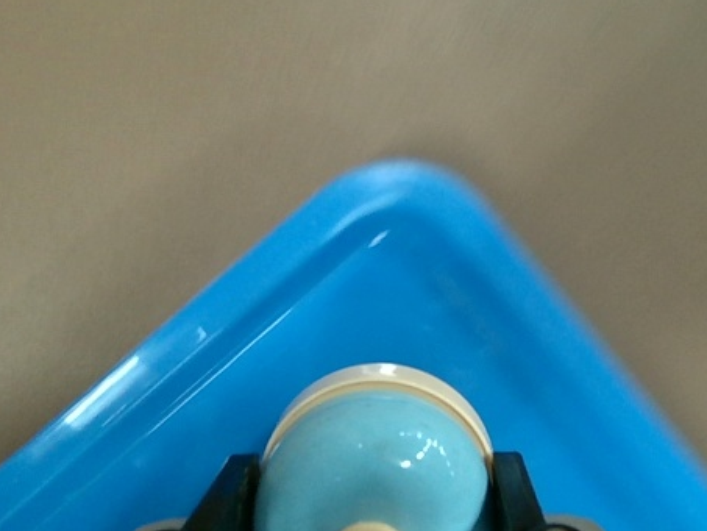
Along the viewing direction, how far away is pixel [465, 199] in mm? 192 mm.
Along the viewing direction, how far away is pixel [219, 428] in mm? 228 mm.
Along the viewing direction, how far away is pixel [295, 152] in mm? 222 mm.
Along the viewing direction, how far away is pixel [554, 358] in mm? 198 mm.
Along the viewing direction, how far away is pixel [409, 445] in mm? 129 mm.
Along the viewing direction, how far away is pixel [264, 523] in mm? 137 mm.
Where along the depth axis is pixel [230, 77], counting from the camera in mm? 220 mm.
